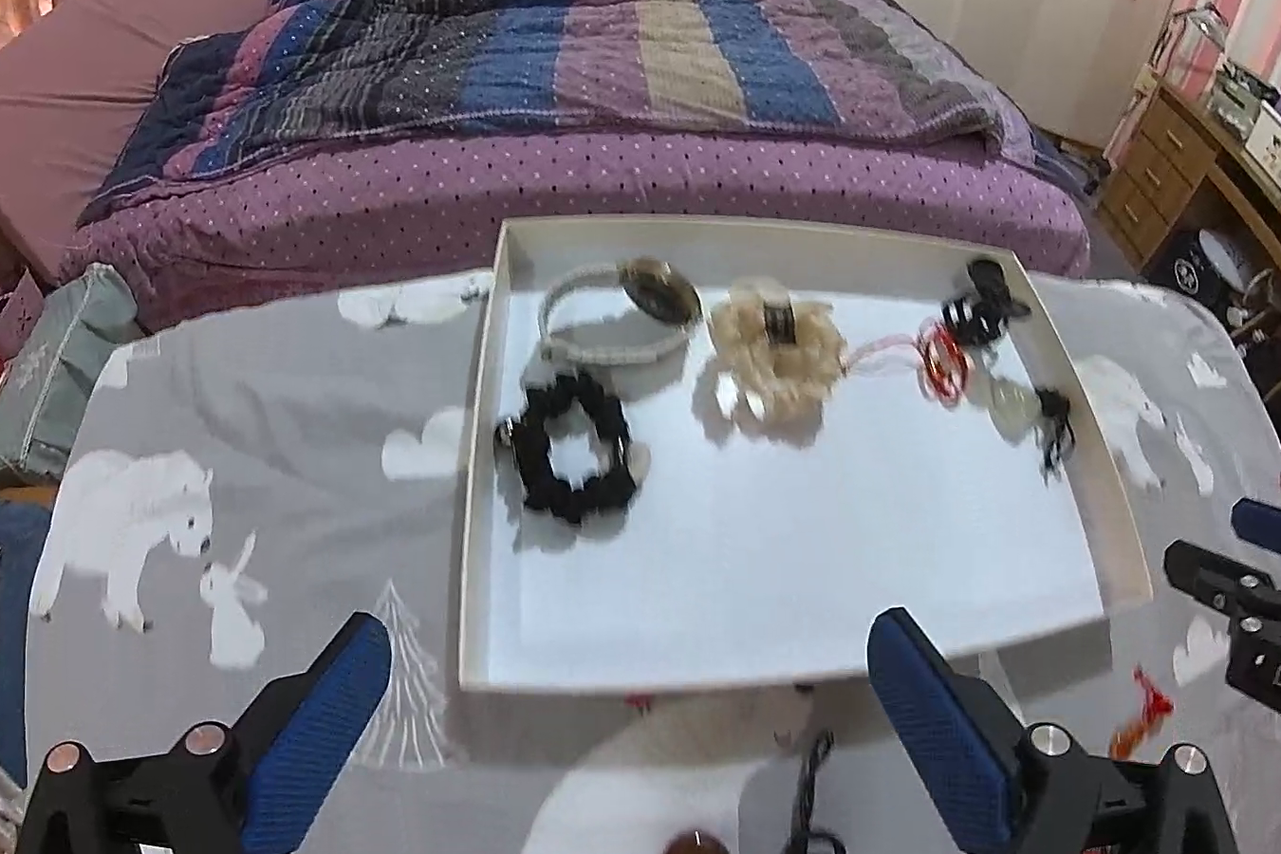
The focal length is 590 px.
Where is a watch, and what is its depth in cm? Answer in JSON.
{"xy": [649, 284], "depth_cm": 27.6}
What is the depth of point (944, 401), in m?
0.288
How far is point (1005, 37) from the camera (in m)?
1.565
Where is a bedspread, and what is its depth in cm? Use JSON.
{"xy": [622, 27], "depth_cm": 99.8}
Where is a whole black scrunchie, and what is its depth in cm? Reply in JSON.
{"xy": [612, 489], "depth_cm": 24.5}
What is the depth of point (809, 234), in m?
0.304
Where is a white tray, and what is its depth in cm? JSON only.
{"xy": [754, 558], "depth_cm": 24.5}
